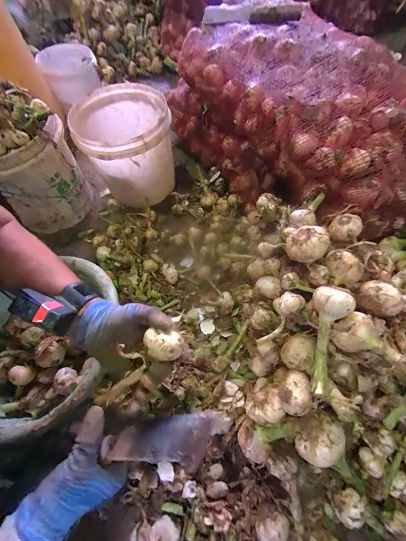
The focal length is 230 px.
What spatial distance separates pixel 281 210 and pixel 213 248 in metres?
0.225

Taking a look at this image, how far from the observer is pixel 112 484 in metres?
0.253

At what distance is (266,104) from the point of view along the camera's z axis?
1.476ft

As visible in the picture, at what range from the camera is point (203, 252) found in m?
0.621

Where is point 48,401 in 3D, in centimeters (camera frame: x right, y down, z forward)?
(-30.7, 26.1, 45.4)

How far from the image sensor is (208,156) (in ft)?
2.380

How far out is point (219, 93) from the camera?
1.719ft

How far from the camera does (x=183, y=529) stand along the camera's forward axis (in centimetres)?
38.9

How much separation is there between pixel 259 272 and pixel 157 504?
44.9 centimetres

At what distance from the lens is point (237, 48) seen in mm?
527

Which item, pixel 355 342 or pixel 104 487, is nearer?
pixel 104 487

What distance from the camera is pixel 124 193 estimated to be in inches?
26.86

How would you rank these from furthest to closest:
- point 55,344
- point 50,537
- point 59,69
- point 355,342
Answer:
point 59,69
point 55,344
point 355,342
point 50,537

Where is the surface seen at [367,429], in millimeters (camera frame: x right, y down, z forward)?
(254, 245, 352)

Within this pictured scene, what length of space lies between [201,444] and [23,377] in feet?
1.387

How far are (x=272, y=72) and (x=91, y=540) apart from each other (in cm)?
91.1

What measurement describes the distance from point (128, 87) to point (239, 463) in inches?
36.03

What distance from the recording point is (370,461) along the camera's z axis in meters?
0.344

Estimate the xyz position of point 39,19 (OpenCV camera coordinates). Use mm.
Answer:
(-1227, -1875, 1712)

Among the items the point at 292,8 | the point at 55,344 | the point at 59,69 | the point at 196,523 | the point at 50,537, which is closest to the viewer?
the point at 50,537

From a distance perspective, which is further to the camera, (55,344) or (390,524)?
(55,344)

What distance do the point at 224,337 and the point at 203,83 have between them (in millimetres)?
623

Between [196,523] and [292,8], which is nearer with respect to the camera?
[196,523]
